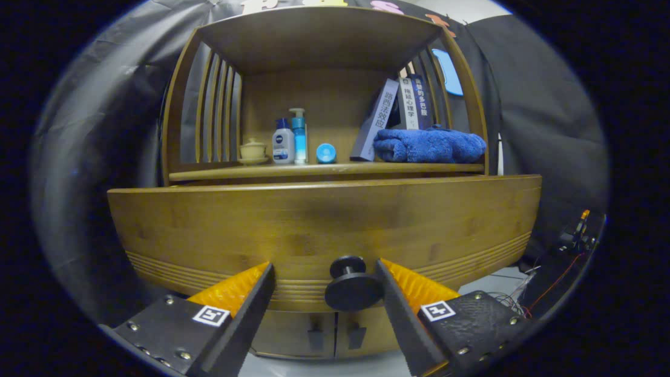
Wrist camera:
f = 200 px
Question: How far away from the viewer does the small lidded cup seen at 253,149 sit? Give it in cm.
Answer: Approximately 48.1 cm

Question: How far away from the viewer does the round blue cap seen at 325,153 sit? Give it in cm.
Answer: Approximately 30.5 cm

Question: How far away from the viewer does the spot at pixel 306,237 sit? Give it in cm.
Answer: Approximately 14.3 cm

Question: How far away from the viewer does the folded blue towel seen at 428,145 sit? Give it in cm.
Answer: Approximately 26.3 cm

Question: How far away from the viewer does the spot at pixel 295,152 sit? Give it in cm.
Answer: Approximately 52.5 cm

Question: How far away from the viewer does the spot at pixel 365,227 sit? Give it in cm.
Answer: Approximately 14.6 cm

